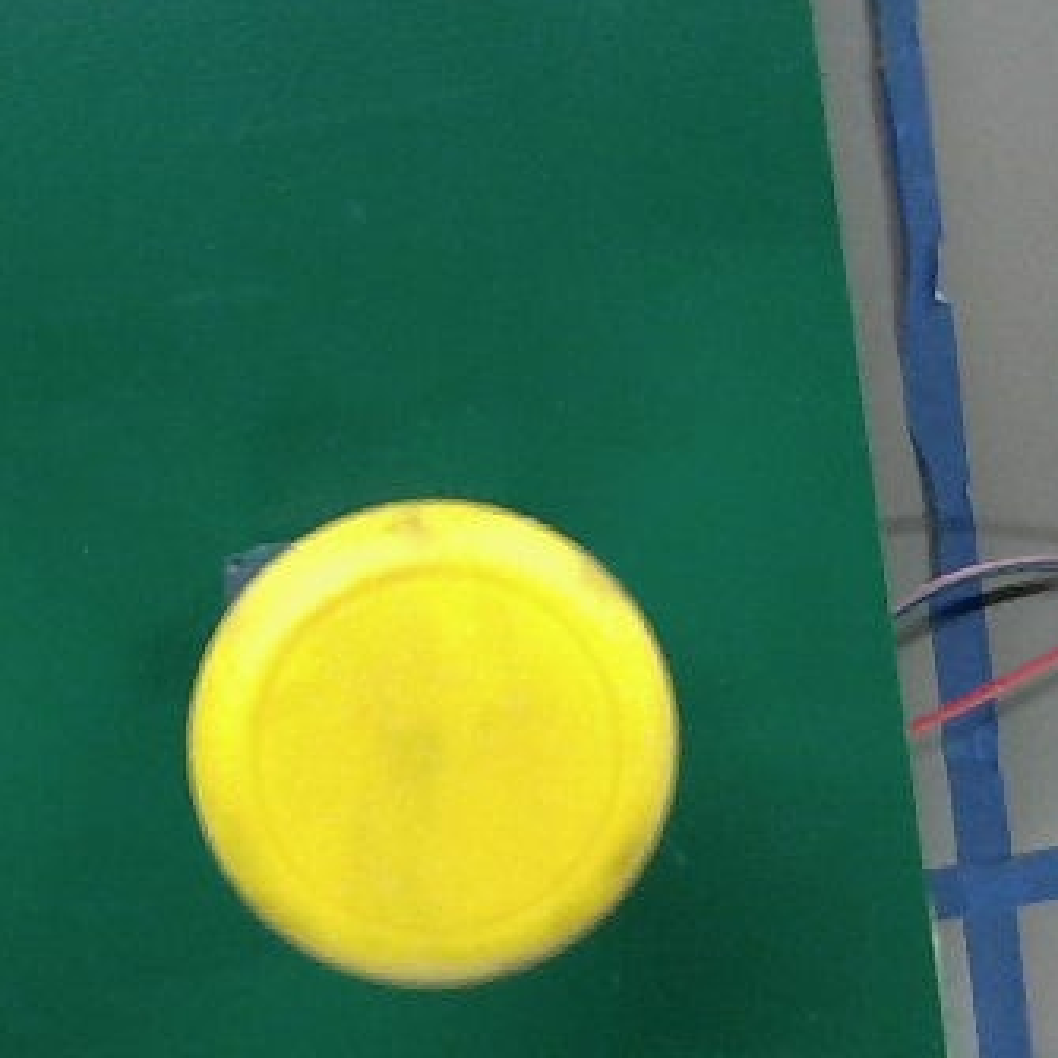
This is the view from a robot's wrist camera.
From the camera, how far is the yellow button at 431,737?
That's 146 millimeters.

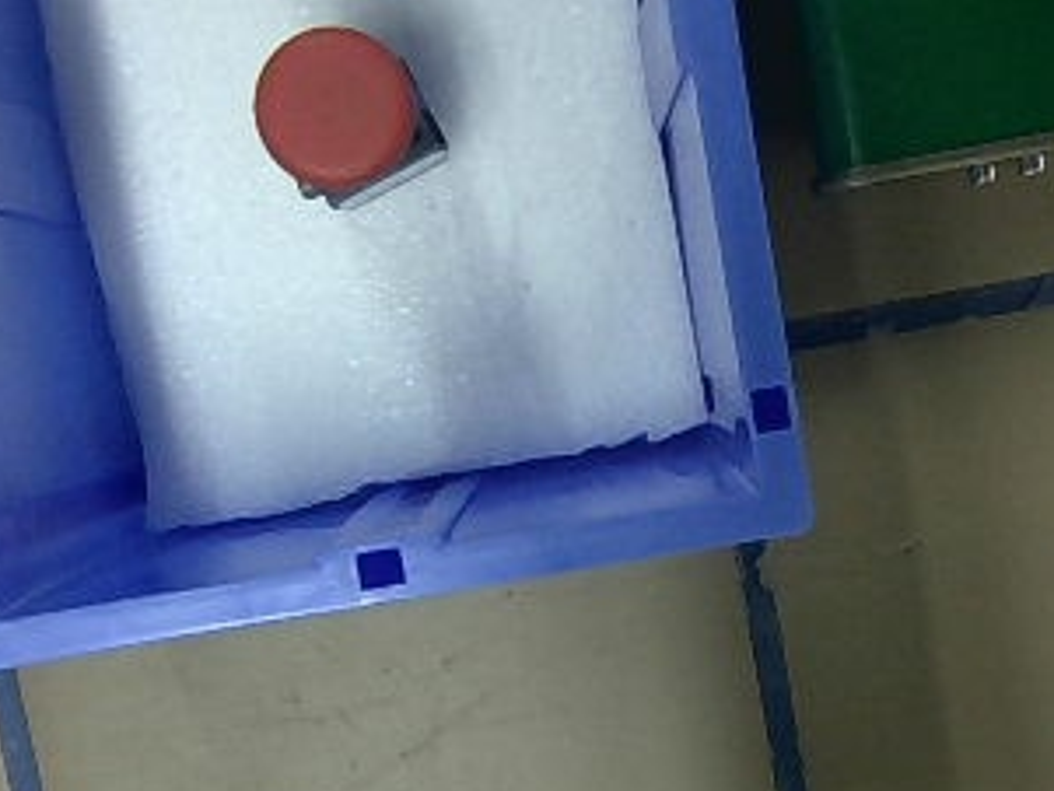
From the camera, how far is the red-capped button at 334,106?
That's 392 millimeters.

